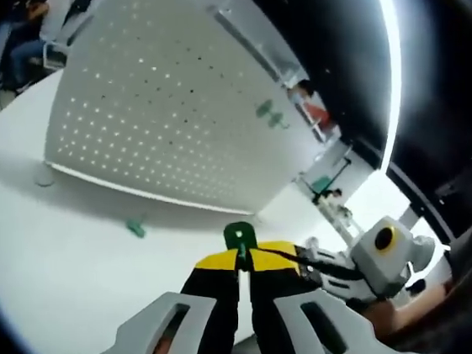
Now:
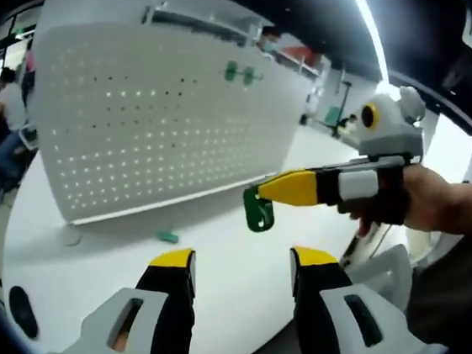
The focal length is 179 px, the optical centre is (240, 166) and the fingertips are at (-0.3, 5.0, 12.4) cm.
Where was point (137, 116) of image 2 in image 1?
[153, 97]
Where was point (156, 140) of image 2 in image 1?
[157, 129]
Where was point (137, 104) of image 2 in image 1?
[160, 86]
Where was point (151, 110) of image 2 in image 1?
[169, 99]
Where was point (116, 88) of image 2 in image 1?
[151, 60]
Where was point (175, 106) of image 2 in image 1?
[192, 107]
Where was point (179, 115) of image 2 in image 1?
[191, 118]
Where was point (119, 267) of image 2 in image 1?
[81, 235]
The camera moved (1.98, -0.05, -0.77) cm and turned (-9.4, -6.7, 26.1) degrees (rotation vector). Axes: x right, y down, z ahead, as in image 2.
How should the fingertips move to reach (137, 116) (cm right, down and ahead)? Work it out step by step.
Match in image 1: (153, 97)
Lens distortion: too large to triangulate
Depth by eye ~ 25.9 cm
Right of the camera ~ -17.5 cm
Down from the camera ~ -8.4 cm
Offset = (right, down, depth) - fingertips = (-17.5, -8.4, 25.9) - (-0.3, 5.0, 12.4) = (-17.2, -13.4, 13.5) cm
Would closing now pinch that exact spot? no
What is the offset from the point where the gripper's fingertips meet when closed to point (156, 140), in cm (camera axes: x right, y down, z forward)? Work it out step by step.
Match in image 1: (157, 129)
Lens distortion: small
Corrected for the turn = (157, 129) rotated by (9.4, 6.7, -26.1) degrees = (165, 137)
Parallax in x = 165 - 156 = 9 px, too small to triangulate
Depth by eye ~ 30.7 cm
Right of the camera ~ -15.8 cm
Down from the camera ~ -4.7 cm
Offset = (right, down, depth) - fingertips = (-15.8, -4.7, 30.7) - (-0.3, 5.0, 12.4) = (-15.5, -9.7, 18.3) cm
Would closing now pinch that exact spot? no
